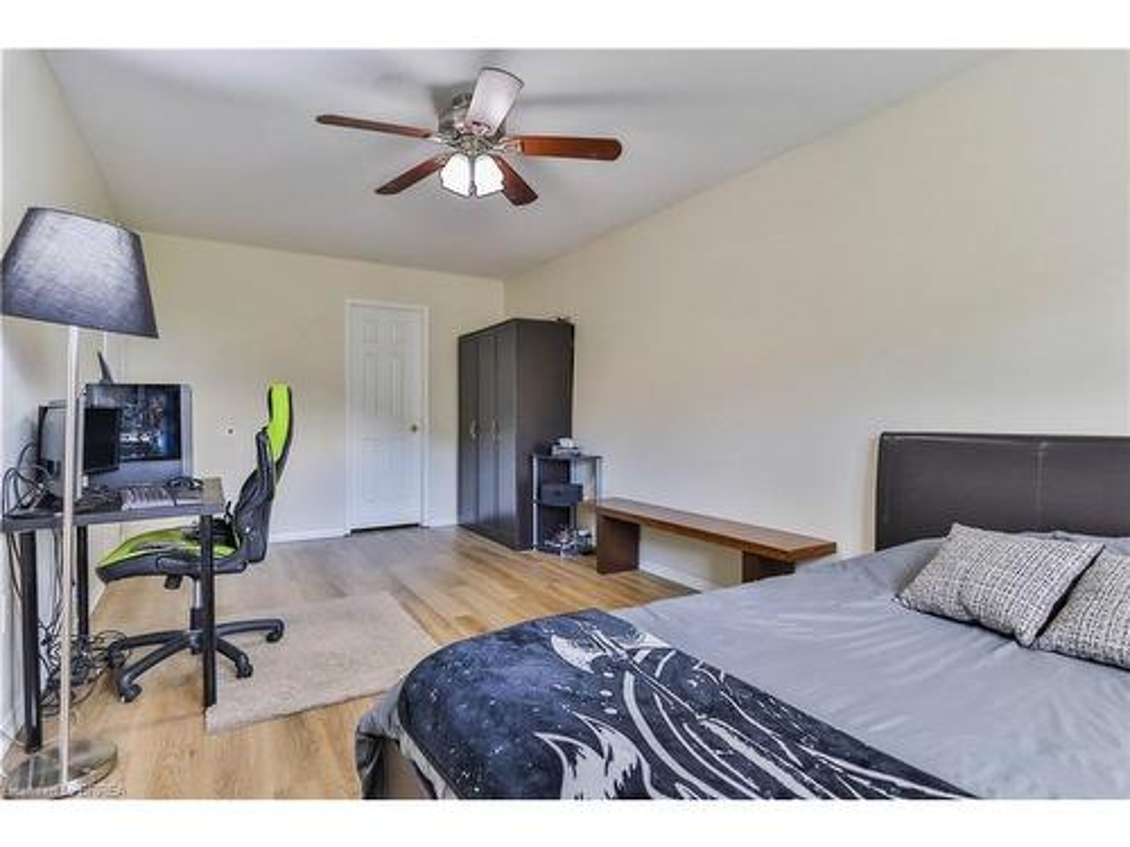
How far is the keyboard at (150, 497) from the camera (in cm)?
225.6
